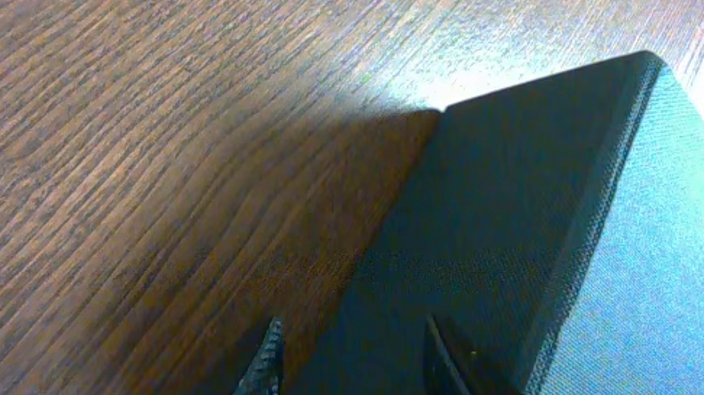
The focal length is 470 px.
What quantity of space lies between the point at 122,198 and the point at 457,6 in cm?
14.9

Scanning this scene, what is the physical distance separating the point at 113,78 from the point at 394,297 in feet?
0.330

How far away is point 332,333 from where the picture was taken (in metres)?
0.152

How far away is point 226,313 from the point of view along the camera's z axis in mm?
145

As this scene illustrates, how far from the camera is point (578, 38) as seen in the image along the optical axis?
9.20 inches

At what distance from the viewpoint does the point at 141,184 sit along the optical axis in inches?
5.26

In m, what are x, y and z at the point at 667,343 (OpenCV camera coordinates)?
(0.074, 0.035, 0.111)

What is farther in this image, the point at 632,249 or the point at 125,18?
the point at 125,18

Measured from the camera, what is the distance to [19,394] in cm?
12.0

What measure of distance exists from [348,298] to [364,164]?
47 millimetres

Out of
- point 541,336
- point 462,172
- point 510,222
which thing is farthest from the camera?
point 462,172

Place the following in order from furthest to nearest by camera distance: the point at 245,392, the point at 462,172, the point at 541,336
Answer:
1. the point at 462,172
2. the point at 541,336
3. the point at 245,392

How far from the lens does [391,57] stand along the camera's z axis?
6.96 inches

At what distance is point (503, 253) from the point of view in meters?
0.111

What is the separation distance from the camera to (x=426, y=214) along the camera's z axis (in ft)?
0.495

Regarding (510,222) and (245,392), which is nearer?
(245,392)

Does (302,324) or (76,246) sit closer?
(76,246)

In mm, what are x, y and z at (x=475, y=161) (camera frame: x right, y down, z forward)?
(38, -11, 145)

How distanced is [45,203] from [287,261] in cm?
7.0

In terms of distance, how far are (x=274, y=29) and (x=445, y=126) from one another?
0.072 metres

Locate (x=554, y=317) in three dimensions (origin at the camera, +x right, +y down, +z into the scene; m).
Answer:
(0.039, 0.023, 0.092)

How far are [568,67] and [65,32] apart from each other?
213 millimetres

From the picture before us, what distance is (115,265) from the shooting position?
130mm
